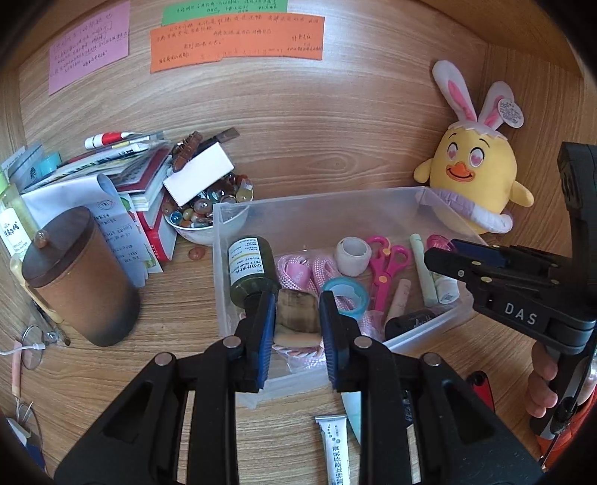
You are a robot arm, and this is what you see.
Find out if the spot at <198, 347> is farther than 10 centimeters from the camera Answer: yep
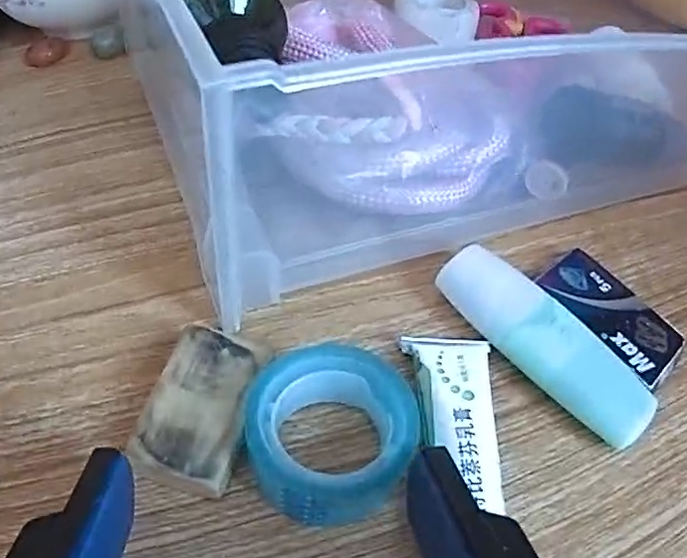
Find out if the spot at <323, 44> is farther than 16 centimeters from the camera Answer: yep
